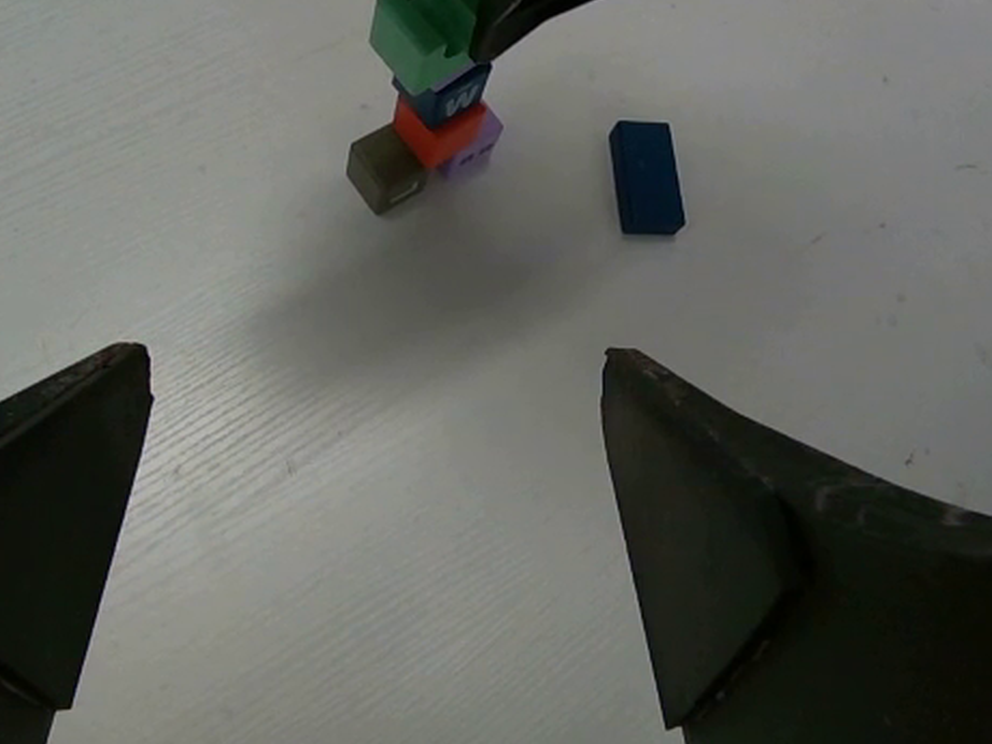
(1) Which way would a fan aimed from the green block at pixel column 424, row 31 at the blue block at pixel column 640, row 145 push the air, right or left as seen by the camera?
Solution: right
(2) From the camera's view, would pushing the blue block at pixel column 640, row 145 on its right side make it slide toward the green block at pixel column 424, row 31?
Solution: yes
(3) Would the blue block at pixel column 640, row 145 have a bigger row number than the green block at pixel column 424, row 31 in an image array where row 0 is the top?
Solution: yes
